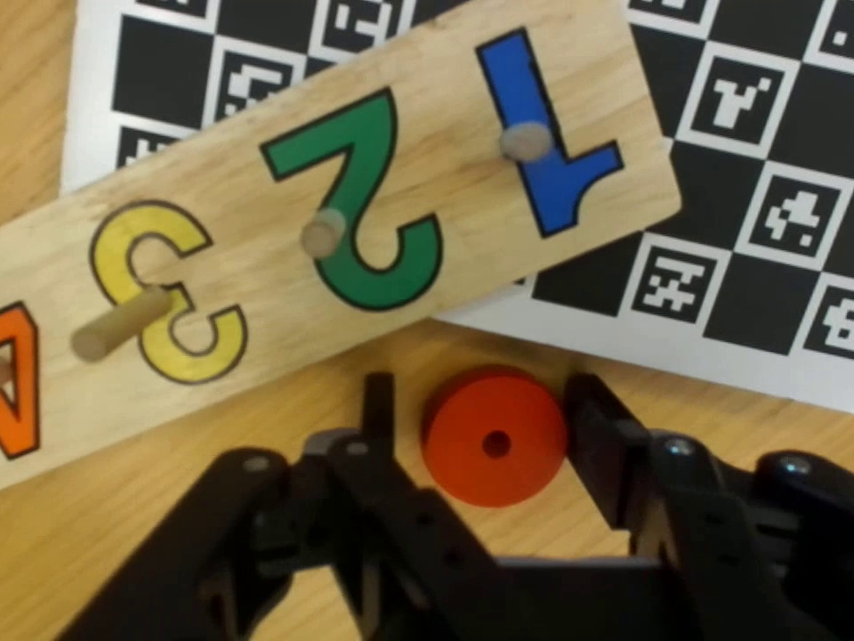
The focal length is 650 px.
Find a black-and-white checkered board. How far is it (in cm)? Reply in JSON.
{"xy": [764, 296], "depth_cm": 14.5}
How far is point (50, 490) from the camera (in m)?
0.173
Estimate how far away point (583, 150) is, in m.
0.127
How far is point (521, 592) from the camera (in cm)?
8.0
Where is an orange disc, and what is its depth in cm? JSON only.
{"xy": [495, 433], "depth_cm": 16.6}
